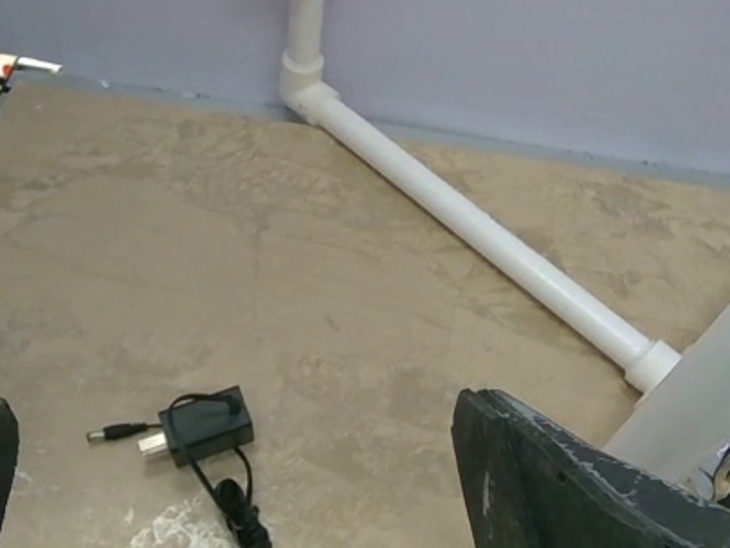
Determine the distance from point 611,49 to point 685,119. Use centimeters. 9.8 centimeters
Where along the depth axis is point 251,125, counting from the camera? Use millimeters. 620 millimeters
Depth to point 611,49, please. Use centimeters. 60.2 centimeters
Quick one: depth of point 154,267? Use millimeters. 522 millimeters
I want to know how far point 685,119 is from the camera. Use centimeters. 65.1 centimeters
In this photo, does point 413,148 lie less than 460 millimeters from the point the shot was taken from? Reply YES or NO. NO
